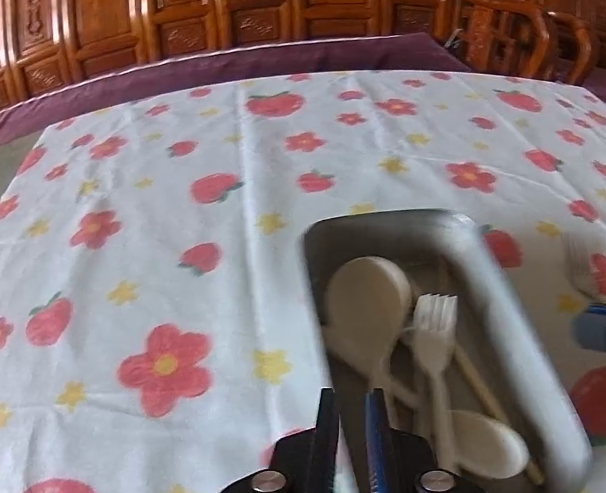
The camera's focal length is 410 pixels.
the spot at (578, 136) rearward offset from the spot at (141, 283) (cm) = 17.9
the spot at (221, 117) rearward offset from the spot at (414, 481) (cm) = 43.9
camera depth of the spot at (448, 286) (cm) = 29.4
line length the spot at (588, 383) to the spot at (414, 481) (cm) = 24.0
